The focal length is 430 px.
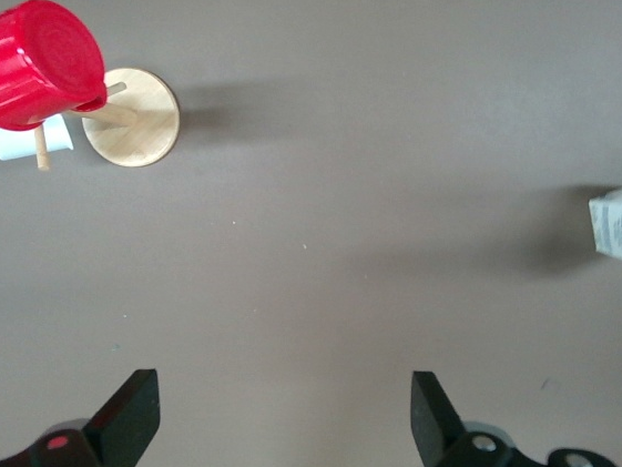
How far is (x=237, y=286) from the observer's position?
1.971 ft

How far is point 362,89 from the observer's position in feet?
1.828

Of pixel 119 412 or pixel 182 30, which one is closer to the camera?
pixel 119 412

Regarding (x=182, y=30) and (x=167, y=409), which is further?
(x=167, y=409)

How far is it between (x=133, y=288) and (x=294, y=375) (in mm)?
260

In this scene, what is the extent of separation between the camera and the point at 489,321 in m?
0.605

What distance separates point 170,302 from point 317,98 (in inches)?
13.63

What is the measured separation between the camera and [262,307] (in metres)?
0.605

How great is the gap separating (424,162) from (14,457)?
538 millimetres

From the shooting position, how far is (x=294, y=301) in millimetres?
603

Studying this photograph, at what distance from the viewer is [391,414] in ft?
2.069

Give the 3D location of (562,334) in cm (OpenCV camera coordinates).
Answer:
(35.9, 14.4, 60.8)

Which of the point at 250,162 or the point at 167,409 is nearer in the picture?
the point at 250,162

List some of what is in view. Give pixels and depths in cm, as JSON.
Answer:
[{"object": "red cup", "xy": [27, 61], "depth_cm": 25.7}]

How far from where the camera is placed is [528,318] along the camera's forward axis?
0.604m

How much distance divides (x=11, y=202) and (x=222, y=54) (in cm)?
35.3

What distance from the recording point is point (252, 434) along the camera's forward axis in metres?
0.638

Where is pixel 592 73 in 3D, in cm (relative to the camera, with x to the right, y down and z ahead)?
(36.4, -20.7, 55.1)
